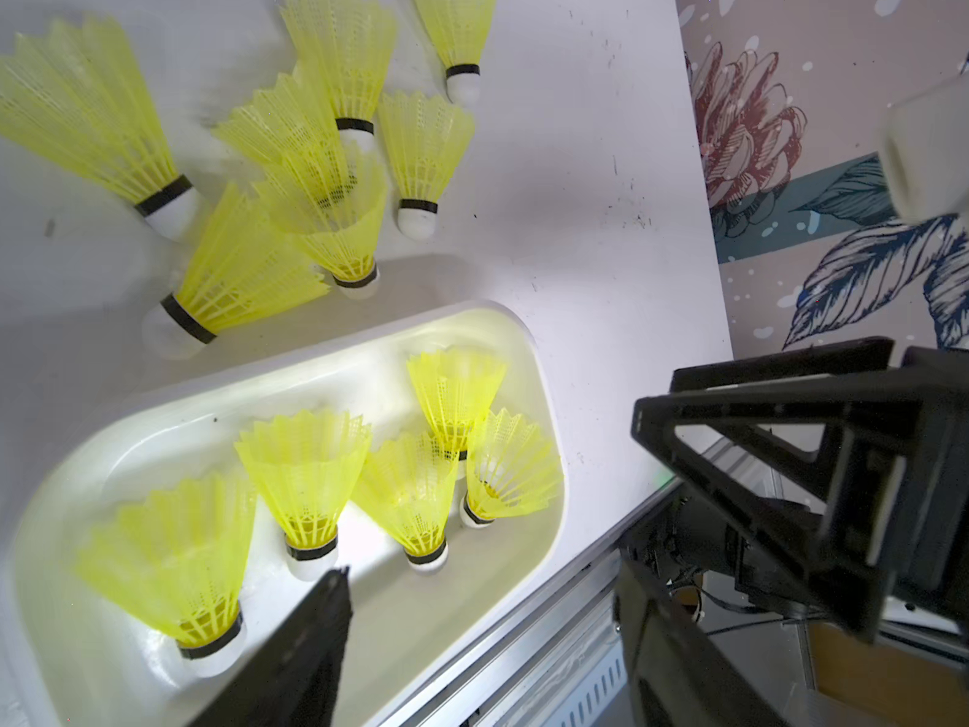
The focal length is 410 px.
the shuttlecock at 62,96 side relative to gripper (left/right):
Left
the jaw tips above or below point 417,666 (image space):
Above
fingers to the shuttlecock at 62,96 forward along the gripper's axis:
117 mm
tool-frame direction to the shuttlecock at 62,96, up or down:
Up
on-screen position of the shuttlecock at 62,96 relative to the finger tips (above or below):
Above
